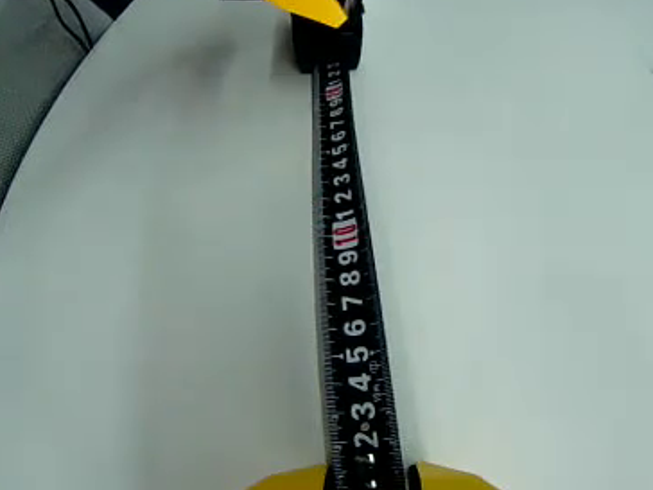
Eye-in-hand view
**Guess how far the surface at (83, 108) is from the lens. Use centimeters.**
26.9 cm

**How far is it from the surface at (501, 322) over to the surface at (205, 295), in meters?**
0.125 m

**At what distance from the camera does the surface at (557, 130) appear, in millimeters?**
187 mm

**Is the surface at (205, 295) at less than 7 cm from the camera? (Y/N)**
N

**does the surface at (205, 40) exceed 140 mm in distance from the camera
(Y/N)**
Y

